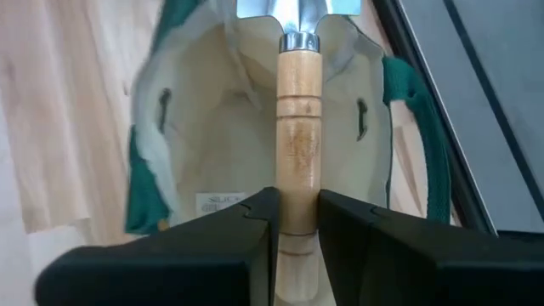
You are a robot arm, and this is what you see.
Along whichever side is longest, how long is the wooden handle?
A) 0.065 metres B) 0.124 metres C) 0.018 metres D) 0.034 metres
A) 0.065 metres
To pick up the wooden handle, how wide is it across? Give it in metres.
0.016 metres
